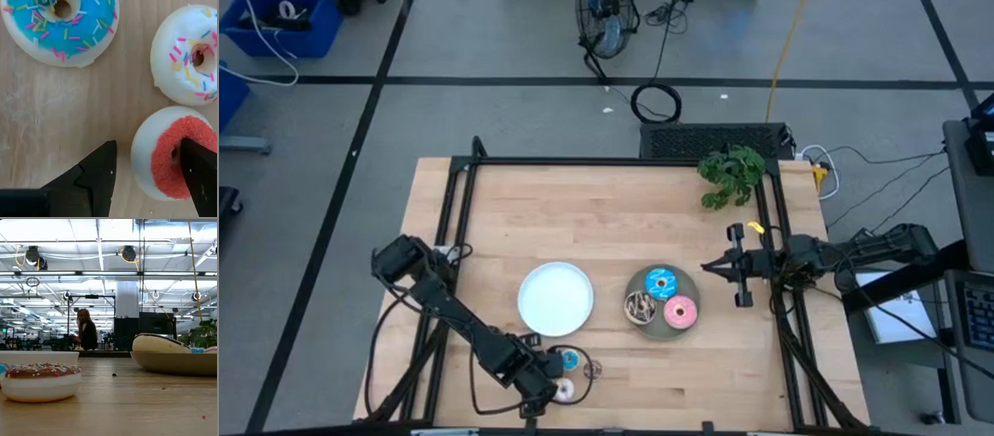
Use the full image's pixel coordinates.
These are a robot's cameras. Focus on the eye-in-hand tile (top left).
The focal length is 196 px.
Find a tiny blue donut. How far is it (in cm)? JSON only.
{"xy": [59, 24], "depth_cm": 8.7}
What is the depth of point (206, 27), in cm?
9.4
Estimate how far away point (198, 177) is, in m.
0.082
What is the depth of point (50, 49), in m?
0.088
